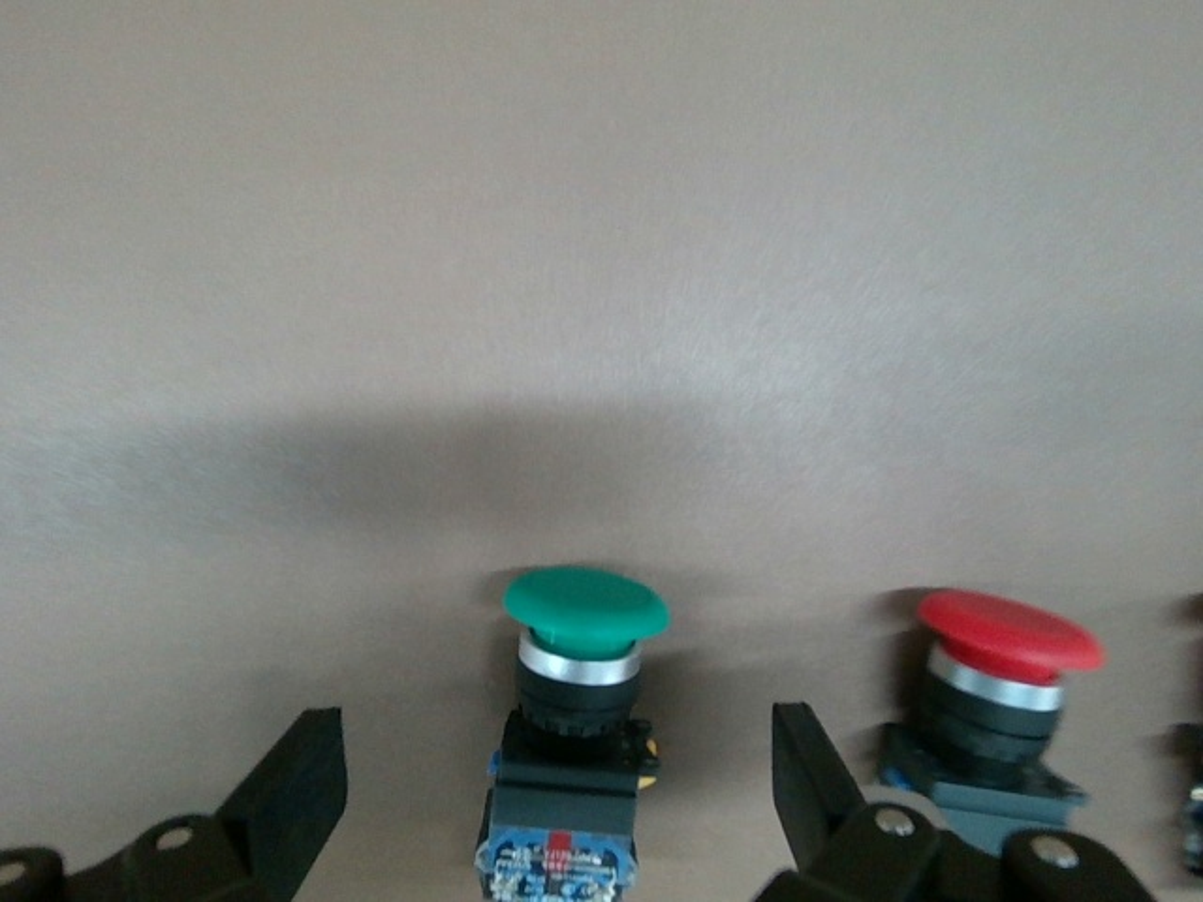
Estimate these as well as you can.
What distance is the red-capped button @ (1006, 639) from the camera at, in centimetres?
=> 15.9 centimetres
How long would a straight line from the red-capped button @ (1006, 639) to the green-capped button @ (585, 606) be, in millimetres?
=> 93 millimetres
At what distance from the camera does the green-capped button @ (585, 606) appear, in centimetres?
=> 16.5 centimetres
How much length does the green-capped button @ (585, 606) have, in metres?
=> 0.036 metres
